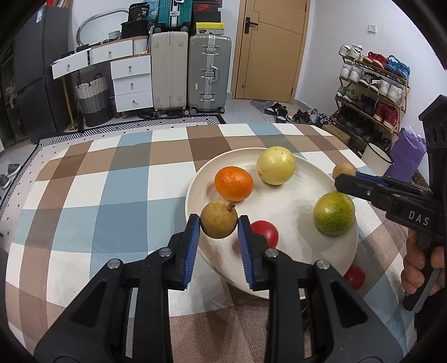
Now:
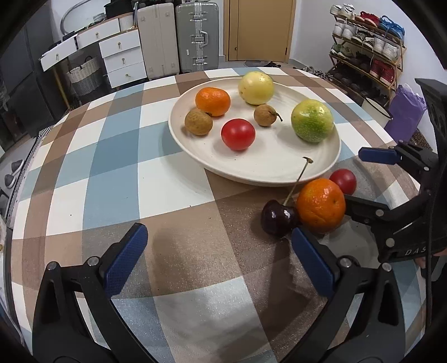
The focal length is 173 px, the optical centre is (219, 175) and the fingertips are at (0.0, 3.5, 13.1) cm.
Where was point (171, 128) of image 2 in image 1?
[187, 215]
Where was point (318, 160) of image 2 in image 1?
[335, 256]
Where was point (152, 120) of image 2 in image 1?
[162, 192]
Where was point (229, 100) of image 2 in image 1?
[251, 186]
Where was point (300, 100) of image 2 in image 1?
[319, 179]
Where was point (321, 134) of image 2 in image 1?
[342, 230]
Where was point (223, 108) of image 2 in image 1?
[244, 195]
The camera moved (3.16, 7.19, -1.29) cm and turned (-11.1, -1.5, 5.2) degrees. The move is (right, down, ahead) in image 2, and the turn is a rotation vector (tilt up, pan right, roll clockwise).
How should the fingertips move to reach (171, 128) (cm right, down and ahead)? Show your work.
Match in image 1: (187, 215)
Lens distortion: too large to triangulate
Depth ≈ 18.5 cm
Right of the camera ≈ -5.4 cm
Down from the camera ≈ -5.4 cm
Offset = (right, down, depth) - fingertips = (-5.4, -5.4, 18.5) - (0.0, 3.5, 13.1) = (-5.4, -8.9, 5.4) cm
Would the fingertips close on that exact spot? no
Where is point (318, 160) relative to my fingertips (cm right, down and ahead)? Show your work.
Match in image 1: (335, 256)
Lens distortion: too large to triangulate
Depth ≈ 19.0 cm
Right of the camera ≈ 12.5 cm
Down from the camera ≈ -1.9 cm
Offset = (right, down, depth) - fingertips = (12.5, -1.9, 19.0) - (0.0, 3.5, 13.1) = (12.5, -5.4, 5.9) cm
Would the fingertips close on that exact spot? no
